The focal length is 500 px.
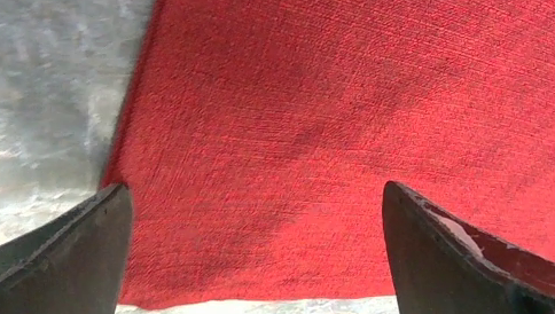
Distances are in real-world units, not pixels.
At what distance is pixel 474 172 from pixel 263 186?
101 millimetres

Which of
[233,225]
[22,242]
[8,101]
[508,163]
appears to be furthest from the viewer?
[508,163]

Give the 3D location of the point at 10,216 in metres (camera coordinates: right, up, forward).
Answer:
(-0.080, -0.018, 0.146)

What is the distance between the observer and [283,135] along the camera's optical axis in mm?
165

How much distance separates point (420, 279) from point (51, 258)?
0.079 metres

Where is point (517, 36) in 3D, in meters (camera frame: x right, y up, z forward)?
(0.087, 0.044, 0.180)

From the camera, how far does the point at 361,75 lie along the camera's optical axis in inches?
6.40

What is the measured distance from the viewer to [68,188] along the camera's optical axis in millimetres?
148

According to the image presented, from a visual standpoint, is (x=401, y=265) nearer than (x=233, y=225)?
Yes

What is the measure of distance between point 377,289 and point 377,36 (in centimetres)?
13.5

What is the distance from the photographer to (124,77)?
13.4cm

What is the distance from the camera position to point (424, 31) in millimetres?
162

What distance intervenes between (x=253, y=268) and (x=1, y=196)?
9.7 cm

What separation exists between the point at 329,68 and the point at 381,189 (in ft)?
0.215

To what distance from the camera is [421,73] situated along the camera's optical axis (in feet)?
0.567

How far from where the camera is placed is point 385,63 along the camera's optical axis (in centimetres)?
16.4

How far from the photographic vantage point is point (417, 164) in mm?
201

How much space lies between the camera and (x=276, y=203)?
18.2 centimetres

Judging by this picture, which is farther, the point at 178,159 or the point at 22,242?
the point at 178,159

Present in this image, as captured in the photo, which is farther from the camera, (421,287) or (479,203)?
(479,203)

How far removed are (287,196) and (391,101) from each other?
50mm

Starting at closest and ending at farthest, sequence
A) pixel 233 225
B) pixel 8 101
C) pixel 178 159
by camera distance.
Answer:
1. pixel 8 101
2. pixel 178 159
3. pixel 233 225

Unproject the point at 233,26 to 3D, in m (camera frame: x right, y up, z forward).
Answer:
(-0.012, 0.036, 0.135)
